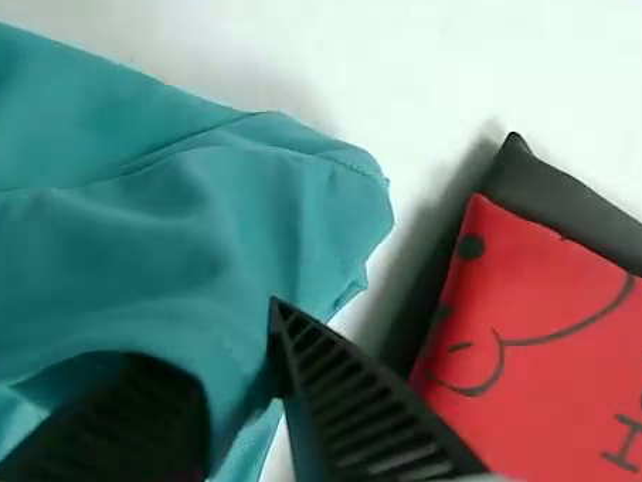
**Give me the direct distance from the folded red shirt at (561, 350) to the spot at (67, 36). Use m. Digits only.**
0.187

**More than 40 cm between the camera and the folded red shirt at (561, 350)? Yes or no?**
no

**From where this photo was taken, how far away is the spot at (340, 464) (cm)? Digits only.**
8.8

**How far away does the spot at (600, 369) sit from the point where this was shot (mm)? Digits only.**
211

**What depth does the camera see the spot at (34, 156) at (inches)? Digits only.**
7.0

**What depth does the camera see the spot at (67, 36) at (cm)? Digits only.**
20.2

